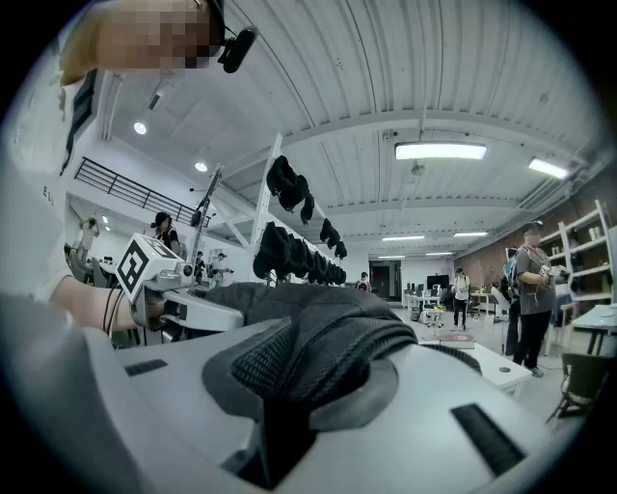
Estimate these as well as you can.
What's the distance from my viewpoint to pixel (225,154)? 1.85m
What's the distance from my viewpoint to pixel (396,201)? 2.70m
What's the distance from my viewpoint to pixel (409,320)? 3.66m
What's the distance from my viewpoint to pixel (176,293)? 0.13m
